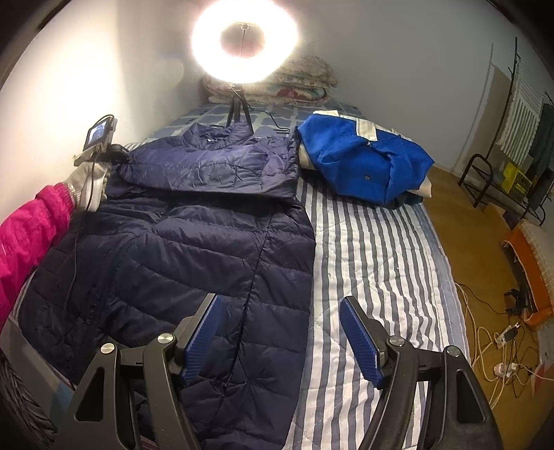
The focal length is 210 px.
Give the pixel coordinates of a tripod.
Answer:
[242, 38]

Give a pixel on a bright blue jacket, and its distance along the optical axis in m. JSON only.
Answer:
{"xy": [363, 162], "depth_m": 0.394}

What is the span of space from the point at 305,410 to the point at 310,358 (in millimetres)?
68

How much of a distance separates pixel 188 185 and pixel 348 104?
5.109 ft

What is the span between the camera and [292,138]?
48.4 centimetres

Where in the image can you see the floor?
(485, 221)

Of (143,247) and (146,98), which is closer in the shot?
(143,247)

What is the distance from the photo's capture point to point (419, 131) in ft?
4.58

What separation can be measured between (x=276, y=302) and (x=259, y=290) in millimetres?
26

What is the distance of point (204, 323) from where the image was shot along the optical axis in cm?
9.2

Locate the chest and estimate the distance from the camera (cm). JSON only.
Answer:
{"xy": [214, 165], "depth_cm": 44.6}

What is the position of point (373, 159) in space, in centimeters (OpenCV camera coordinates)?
(19.8, -16.6, 39.8)

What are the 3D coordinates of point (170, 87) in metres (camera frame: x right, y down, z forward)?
(-0.594, -0.827, 0.845)

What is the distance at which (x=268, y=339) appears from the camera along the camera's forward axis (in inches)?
9.02

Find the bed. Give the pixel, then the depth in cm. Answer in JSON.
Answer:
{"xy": [373, 256], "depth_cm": 33.8}

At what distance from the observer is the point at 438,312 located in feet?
0.88

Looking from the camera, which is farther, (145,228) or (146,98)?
(146,98)

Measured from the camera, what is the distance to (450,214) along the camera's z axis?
1048 millimetres

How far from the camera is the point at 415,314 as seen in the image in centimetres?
26.6

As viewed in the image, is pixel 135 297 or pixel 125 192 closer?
pixel 135 297

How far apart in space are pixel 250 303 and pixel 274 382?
103mm

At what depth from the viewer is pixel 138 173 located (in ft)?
1.35
